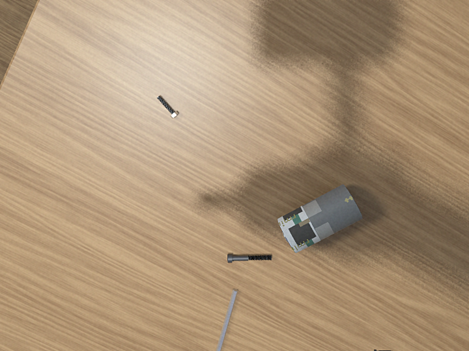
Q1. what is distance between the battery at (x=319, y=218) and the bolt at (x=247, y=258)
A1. Estimated: 2.4 in.

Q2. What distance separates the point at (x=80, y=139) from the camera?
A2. I'd say 11.5 in.

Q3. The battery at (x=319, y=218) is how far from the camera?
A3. About 11.1 in.

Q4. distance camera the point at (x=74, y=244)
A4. Close to 12.3 in.

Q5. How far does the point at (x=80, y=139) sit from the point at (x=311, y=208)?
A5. Around 6.2 in, point to point.

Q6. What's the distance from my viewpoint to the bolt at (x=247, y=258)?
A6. It's 12.2 in away.

